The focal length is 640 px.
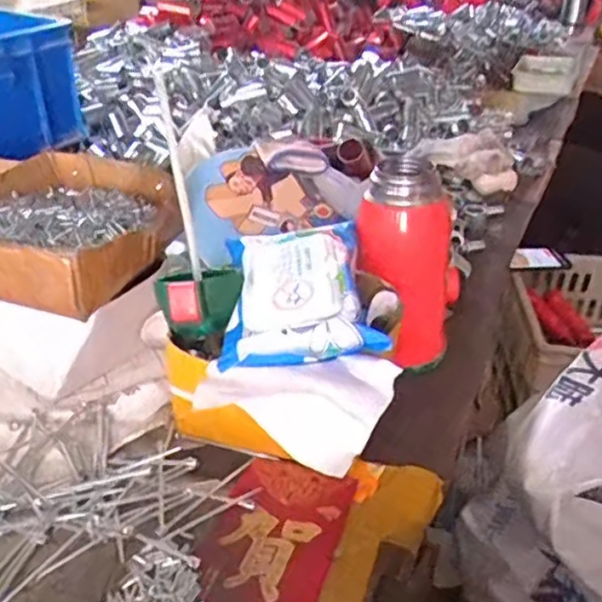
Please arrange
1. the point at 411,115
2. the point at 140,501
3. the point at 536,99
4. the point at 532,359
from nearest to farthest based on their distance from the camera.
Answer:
the point at 140,501 → the point at 411,115 → the point at 532,359 → the point at 536,99

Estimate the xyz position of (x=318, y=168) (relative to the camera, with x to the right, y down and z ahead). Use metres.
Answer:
(0.019, -0.145, 0.704)

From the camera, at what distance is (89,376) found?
1.948ft

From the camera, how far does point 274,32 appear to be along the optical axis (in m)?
1.16

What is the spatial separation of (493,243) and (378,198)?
322 mm

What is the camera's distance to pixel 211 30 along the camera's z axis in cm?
113.4

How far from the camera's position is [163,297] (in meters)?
0.47

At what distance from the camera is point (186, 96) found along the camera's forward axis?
97.4 cm

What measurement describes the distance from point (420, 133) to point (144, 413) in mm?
602

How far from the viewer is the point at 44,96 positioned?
29.88 inches

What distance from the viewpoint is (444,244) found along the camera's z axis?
1.773 feet

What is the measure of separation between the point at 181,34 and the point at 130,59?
6.26 inches

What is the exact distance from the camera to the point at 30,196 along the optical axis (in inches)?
23.98

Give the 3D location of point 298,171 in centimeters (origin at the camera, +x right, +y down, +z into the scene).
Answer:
(-0.3, -14.1, 70.3)

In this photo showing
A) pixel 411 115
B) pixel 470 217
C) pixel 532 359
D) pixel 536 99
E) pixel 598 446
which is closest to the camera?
pixel 598 446

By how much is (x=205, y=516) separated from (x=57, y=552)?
0.10m

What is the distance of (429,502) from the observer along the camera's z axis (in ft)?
1.53

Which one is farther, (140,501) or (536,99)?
(536,99)

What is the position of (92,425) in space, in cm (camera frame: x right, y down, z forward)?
(-17.5, 10.4, 54.0)

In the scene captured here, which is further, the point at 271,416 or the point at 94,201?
the point at 94,201

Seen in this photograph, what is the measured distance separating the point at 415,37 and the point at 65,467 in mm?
1189

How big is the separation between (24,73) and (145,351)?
371 millimetres

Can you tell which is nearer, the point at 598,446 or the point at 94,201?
the point at 598,446
